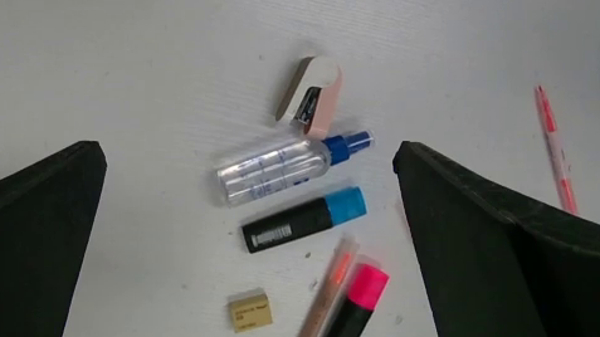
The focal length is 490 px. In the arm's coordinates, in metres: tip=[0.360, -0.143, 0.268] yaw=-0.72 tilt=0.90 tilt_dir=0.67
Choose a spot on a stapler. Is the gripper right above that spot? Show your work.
Stapler: at (311, 92)
Spot straight below the gripper: (194, 116)
Offset right in the picture ≈ 0.091 m
Offset up in the picture ≈ 0.019 m
Picture right, in the arm's axes = (cos(yaw), sin(yaw)) = (cos(-0.72), sin(-0.72)) = (0.752, -0.659)
Picture up, in the arm's axes = (-sin(yaw), cos(yaw)) = (0.659, 0.752)
Move = offset right × picture right + offset up × picture up = 0.091 × (0.752, -0.659) + 0.019 × (0.659, 0.752) = (0.081, -0.046) m
New position = tip + move = (0.360, -0.143) + (0.081, -0.046) = (0.441, -0.189) m
Length of the move = √(0.081² + (-0.046)²) = 0.093 m
Lined up (within 0.02 m)? 0.093 ≥ 0.02, so no
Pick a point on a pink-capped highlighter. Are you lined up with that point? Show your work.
Pink-capped highlighter: at (347, 321)
Spot straight below the gripper: (194, 116)
Offset right in the picture ≈ 0.126 m
Offset up in the picture ≈ -0.177 m
Picture right, in the arm's axes = (cos(yaw), sin(yaw)) = (cos(-0.72), sin(-0.72)) = (0.752, -0.659)
Picture up, in the arm's axes = (-sin(yaw), cos(yaw)) = (0.659, 0.752)
Move = offset right × picture right + offset up × picture up = 0.126 × (0.752, -0.659) + (-0.177) × (0.659, 0.752) = (-0.022, -0.216) m
New position = tip + move = (0.360, -0.143) + (-0.022, -0.216) = (0.338, -0.359) m
Length of the move = √((-0.022)² + (-0.216)²) = 0.217 m
Lined up (within 0.02 m)? 0.217 ≥ 0.02, so no
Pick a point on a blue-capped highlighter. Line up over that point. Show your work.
Blue-capped highlighter: at (303, 219)
Spot straight below the gripper: (194, 116)
Offset right in the picture ≈ 0.087 m
Offset up in the picture ≈ -0.086 m
Picture right, in the arm's axes = (cos(yaw), sin(yaw)) = (cos(-0.72), sin(-0.72)) = (0.752, -0.659)
Picture up, in the arm's axes = (-sin(yaw), cos(yaw)) = (0.659, 0.752)
Move = offset right × picture right + offset up × picture up = 0.087 × (0.752, -0.659) + (-0.086) × (0.659, 0.752) = (0.009, -0.122) m
New position = tip + move = (0.360, -0.143) + (0.009, -0.122) = (0.369, -0.265) m
Length of the move = √(0.009² + (-0.122)²) = 0.122 m
Lined up to begin with (within 0.02 m)? 0.122 ≥ 0.02, so no
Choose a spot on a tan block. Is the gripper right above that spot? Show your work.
Tan block: at (250, 312)
Spot straight below the gripper: (194, 116)
Offset right in the picture ≈ 0.043 m
Offset up in the picture ≈ -0.162 m
Picture right, in the arm's axes = (cos(yaw), sin(yaw)) = (cos(-0.72), sin(-0.72)) = (0.752, -0.659)
Picture up, in the arm's axes = (-sin(yaw), cos(yaw)) = (0.659, 0.752)
Move = offset right × picture right + offset up × picture up = 0.043 × (0.752, -0.659) + (-0.162) × (0.659, 0.752) = (-0.074, -0.150) m
New position = tip + move = (0.360, -0.143) + (-0.074, -0.150) = (0.286, -0.293) m
Length of the move = √((-0.074)² + (-0.150)²) = 0.167 m
Lined up (within 0.02 m)? 0.167 ≥ 0.02, so no
